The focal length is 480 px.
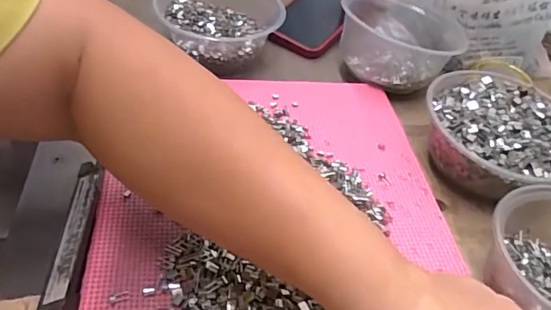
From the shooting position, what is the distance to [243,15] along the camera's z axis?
1.771 feet

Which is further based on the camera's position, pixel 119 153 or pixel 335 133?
pixel 335 133

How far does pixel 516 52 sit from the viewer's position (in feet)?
1.796

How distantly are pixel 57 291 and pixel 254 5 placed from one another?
366mm

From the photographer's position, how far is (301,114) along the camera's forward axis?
1.505 ft

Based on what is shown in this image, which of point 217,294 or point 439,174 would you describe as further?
point 439,174

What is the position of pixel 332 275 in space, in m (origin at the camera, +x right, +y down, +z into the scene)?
(0.026, 0.056, 0.230)

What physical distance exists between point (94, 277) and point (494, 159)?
0.312 metres

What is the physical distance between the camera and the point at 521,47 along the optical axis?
54.4 cm

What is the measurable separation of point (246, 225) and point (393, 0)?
0.418m

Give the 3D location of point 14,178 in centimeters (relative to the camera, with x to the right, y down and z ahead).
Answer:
(-65.1, 5.7, 118.5)

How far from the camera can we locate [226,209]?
0.244 m

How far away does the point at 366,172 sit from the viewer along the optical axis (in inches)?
16.26

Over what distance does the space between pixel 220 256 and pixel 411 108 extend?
27.9 centimetres

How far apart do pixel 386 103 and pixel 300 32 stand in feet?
0.660

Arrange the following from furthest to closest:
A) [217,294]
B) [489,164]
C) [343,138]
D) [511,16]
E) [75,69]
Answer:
[511,16]
[343,138]
[489,164]
[217,294]
[75,69]

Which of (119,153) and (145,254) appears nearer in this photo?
(119,153)

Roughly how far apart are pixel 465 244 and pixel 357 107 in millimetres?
158

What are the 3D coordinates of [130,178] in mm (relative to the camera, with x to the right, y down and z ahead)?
(-85, 13, 279)

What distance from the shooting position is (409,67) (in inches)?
19.76

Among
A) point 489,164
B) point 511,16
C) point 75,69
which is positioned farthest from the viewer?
point 511,16

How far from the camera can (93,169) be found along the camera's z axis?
379 millimetres

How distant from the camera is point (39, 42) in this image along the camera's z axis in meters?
0.251
